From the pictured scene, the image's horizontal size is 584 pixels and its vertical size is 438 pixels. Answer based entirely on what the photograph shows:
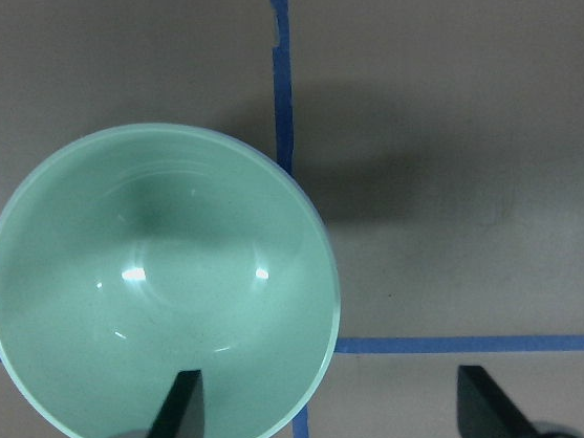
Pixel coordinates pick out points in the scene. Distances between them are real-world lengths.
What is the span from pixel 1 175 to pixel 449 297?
271mm

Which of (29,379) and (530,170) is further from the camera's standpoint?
(530,170)

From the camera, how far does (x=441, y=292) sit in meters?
0.287

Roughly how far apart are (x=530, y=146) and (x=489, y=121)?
0.089 ft

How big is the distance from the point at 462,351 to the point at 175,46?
0.242m

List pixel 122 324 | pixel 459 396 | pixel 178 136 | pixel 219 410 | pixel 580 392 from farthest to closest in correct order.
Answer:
pixel 580 392 > pixel 122 324 > pixel 219 410 > pixel 178 136 > pixel 459 396

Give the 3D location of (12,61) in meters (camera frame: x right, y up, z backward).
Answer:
(-0.157, 0.089, -0.270)

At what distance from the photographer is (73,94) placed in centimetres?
27.3

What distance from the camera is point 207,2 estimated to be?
0.863 ft

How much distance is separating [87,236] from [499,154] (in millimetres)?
228

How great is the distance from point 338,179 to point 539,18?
0.454 feet

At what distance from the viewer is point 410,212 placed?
0.916 feet

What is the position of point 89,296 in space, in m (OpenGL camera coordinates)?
(-0.107, -0.041, -0.257)

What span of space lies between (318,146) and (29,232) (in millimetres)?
151

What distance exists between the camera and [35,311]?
0.228 m

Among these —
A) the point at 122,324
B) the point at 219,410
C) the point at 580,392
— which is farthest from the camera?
the point at 580,392

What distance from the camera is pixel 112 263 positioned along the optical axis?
10.57 inches

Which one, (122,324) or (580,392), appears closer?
(122,324)

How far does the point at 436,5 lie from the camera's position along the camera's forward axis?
0.855 feet

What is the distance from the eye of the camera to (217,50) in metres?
0.267

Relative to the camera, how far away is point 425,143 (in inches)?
10.73

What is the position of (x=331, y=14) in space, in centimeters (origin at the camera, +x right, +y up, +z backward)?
(2.2, 11.2, -26.3)
